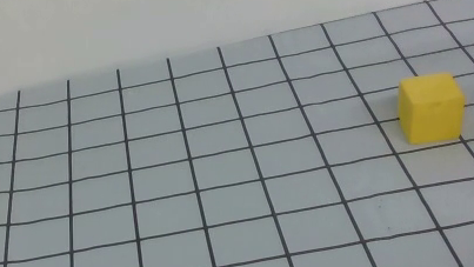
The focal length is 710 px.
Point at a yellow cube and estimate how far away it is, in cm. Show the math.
Pixel: (431, 107)
Edge pixels: (431, 74), (431, 142)
Size in pixels = 142 - 74 = 68 px
True size ≈ 5.1 cm
Distance from the camera = focal length × true size / size in pixels = 710 × 5.1 / 68 = 53.2 cm
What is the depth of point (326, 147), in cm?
56.2
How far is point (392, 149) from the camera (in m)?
0.548
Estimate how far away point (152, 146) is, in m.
0.602
